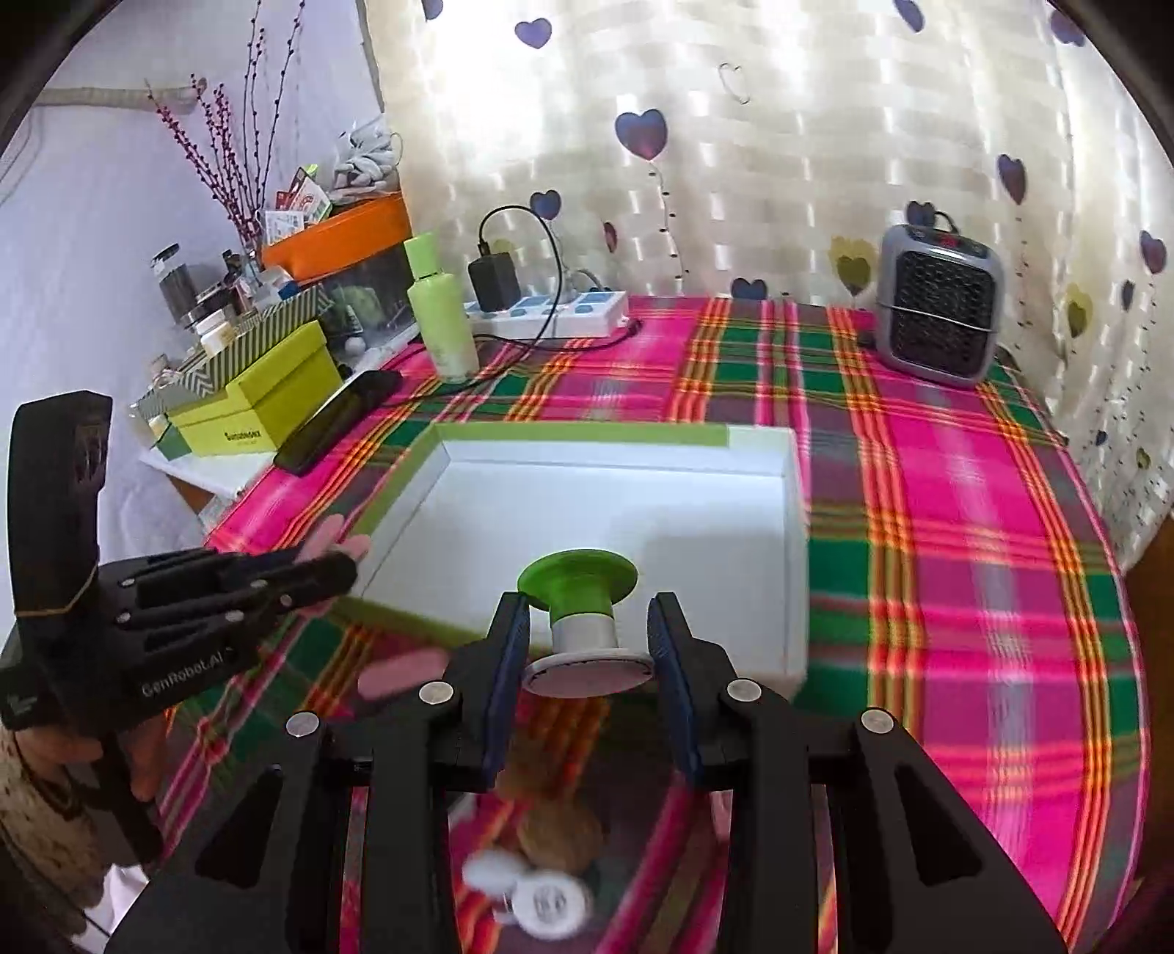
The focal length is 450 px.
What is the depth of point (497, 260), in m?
0.462
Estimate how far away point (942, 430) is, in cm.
25.7
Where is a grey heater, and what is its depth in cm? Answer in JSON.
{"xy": [939, 293], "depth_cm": 24.8}
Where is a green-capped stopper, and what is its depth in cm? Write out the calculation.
Pixel: (572, 581)
Edges: (523, 593), (637, 577)
Span in pixels = sqrt((637 - 523)^2 + (593 - 577)^2) = 115 px
Real span: about 3.1 cm
Depth = focal length * real span / span in pixels = 450 * 3.1 / 115 = 12.1 cm
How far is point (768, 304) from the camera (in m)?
0.450
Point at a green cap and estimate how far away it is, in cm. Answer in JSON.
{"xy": [422, 249], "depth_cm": 34.9}
